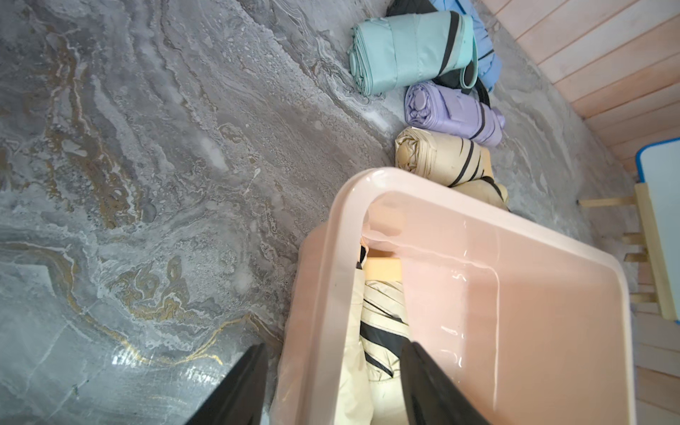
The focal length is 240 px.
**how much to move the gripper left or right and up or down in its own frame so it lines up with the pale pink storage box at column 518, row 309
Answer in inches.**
8.0 inches to the right and 4.5 inches down.

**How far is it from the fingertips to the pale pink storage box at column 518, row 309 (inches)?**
Approx. 10.5 inches.

